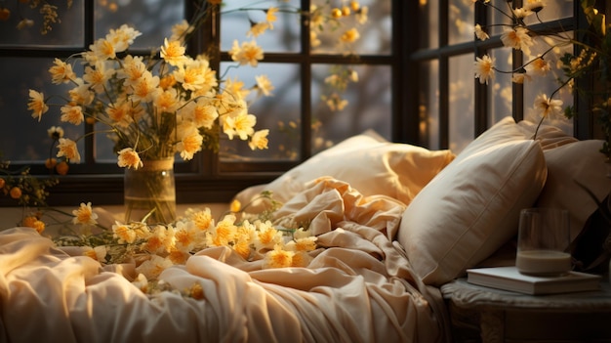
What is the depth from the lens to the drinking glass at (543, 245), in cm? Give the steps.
Edge pixels: (543, 208), (543, 275)
Physical size across the line of sight: about 17.4 cm
Size in pixels = 275 - 208 = 67 px
Focal length: about 880 px
Depth = focal length * physical size / size in pixels = 880 * 17.4 / 67 = 228.5 cm
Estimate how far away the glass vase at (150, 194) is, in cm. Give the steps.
Edge pixels: (150, 159), (150, 224)
Physical size across the line of sight: about 24.1 cm
Size in pixels = 224 - 159 = 65 px
Depth = focal length * physical size / size in pixels = 880 * 24.1 / 65 = 326.3 cm
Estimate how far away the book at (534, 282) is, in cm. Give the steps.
Edge pixels: (467, 276), (600, 286)
Physical size across the line of sight: about 34.5 cm
Size in pixels = sqrt((600 - 467)^2 + (286 - 276)^2) = 133 px
Depth = focal length * physical size / size in pixels = 880 * 34.5 / 133 = 228.3 cm
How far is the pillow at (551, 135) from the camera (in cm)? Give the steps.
Edge pixels: (521, 127), (578, 140)
Physical size across the line of sight: about 18.7 cm
Size in pixels = sqrt((578 - 521)^2 + (140 - 127)^2) = 58 px
Depth = focal length * physical size / size in pixels = 880 * 18.7 / 58 = 283.7 cm
